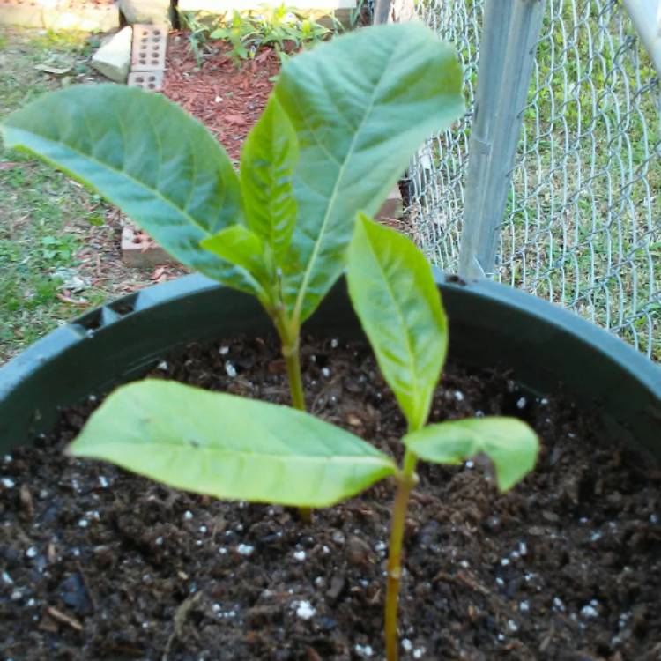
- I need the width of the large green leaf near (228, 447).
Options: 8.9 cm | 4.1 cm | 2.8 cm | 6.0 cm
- 4.1 cm
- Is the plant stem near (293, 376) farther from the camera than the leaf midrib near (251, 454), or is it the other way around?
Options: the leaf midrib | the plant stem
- the plant stem
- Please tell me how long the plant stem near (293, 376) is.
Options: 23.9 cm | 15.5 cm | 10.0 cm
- 10.0 cm
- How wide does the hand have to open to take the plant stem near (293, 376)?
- 0.6 cm
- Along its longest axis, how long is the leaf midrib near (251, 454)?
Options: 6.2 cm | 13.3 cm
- 13.3 cm
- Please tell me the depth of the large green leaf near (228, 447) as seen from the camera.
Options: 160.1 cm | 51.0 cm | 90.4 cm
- 51.0 cm
